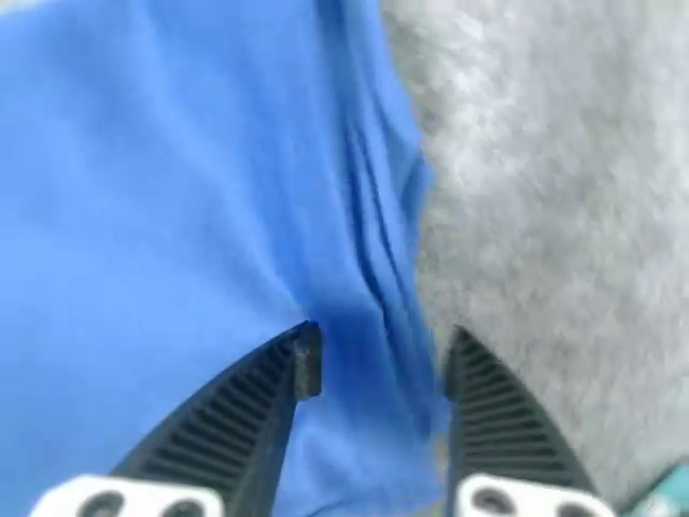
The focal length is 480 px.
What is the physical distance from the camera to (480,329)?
160 millimetres

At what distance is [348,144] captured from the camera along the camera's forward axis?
132 mm

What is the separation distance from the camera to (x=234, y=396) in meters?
0.100

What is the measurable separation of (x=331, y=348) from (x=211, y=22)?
0.094 m

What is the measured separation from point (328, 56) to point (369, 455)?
11.5cm

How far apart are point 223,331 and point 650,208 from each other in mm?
144

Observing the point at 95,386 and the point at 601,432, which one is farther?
the point at 601,432

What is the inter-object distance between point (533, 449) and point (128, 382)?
104 mm

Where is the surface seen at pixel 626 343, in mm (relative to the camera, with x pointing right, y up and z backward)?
(95, -29, -170)

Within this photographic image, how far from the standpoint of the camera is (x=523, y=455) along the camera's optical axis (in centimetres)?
8.8

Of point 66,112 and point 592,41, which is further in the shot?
point 592,41

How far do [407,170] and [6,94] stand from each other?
10.2 centimetres

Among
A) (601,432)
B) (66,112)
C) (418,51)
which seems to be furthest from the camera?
(601,432)

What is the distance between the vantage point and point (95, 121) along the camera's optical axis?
0.405 feet

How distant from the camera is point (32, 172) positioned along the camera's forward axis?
0.123 m

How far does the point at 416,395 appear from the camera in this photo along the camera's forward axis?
14.6 cm

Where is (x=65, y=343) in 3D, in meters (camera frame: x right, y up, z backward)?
(-0.077, -0.022, -0.129)

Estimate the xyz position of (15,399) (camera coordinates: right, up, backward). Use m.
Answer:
(-0.090, -0.037, -0.129)

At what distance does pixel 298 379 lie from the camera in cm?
11.9

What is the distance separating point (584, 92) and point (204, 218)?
4.80 inches

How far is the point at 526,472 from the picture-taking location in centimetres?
8.3

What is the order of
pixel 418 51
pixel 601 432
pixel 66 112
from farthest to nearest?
pixel 601 432 > pixel 418 51 > pixel 66 112

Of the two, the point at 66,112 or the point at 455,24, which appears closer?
the point at 66,112
